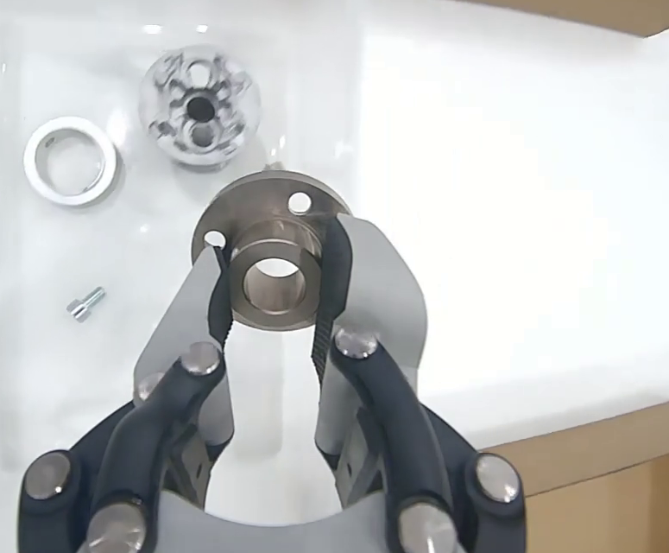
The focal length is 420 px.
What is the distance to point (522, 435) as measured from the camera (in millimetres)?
318

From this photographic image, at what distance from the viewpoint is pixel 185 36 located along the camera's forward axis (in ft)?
0.757

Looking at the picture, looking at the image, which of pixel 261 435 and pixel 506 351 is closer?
pixel 261 435

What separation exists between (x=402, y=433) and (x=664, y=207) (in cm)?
37.2

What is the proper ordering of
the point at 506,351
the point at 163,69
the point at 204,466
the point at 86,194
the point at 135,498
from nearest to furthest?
the point at 135,498 → the point at 204,466 → the point at 163,69 → the point at 86,194 → the point at 506,351

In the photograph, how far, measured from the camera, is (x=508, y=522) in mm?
69

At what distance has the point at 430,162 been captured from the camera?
0.930 ft

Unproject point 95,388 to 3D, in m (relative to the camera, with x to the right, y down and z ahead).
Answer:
(-0.141, 0.067, 0.238)

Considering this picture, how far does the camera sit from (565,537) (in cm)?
33.8

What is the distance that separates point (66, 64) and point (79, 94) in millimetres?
20

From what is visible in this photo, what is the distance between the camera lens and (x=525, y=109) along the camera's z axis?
0.300 meters

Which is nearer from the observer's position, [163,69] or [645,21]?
[163,69]

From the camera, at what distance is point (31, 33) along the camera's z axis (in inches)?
8.13

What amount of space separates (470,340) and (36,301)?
0.905ft

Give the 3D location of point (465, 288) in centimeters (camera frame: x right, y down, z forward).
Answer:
(8.9, 0.9, 29.7)

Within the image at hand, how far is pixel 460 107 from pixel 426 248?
10.3cm

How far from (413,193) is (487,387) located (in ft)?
0.470

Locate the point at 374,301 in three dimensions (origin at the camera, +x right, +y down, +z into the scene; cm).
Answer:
(0.9, 0.6, 9.8)

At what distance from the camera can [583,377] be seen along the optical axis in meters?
0.327

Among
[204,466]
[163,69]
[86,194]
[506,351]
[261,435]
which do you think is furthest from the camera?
[506,351]

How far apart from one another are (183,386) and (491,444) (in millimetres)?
287

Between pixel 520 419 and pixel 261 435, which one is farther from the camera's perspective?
pixel 520 419

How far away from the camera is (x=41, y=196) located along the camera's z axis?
0.717ft
